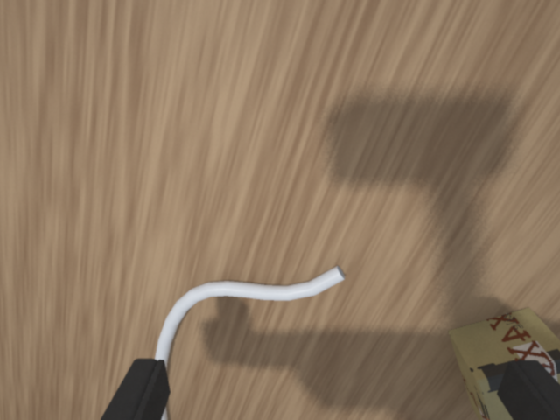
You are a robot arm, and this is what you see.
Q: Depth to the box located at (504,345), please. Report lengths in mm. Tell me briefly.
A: 146 mm, roughly.
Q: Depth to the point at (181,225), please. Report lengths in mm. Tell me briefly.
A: 141 mm, roughly.
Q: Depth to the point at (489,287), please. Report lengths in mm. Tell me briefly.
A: 152 mm, roughly.
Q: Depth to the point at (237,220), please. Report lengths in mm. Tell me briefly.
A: 140 mm, roughly.
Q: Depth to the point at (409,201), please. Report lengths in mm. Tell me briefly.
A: 135 mm, roughly.
